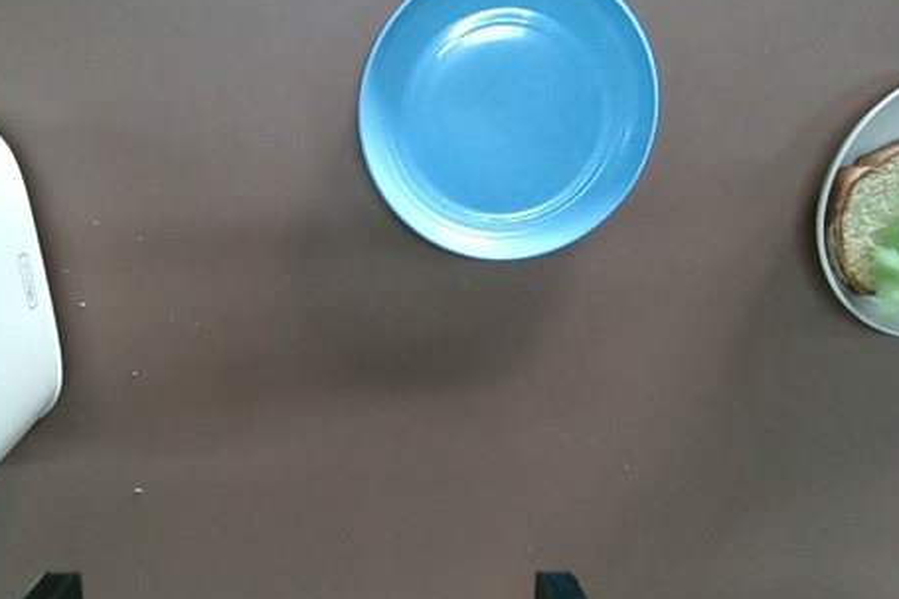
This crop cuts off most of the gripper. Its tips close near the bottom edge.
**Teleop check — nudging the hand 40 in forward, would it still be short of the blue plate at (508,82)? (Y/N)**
N

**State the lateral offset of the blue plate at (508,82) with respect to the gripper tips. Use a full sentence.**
The left/right gap between the gripper fingers and the blue plate at (508,82) measures 11.0 cm right.

